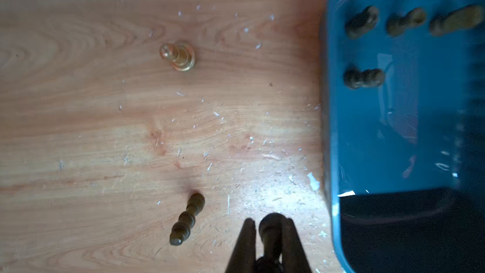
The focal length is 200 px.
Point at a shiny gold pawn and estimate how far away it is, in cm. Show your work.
Pixel: (183, 225)
Endpoints: (174, 245), (199, 193)
Size in the image = √((199 − 174)² + (245 − 193)²) = 58 px
Actual size ≈ 5.1 cm
Depth = focal length × actual size ÷ size in the image = 200 × 5.1 ÷ 58 = 17.6 cm
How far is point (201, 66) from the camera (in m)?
0.188
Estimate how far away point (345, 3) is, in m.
0.179
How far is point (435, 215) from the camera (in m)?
0.207
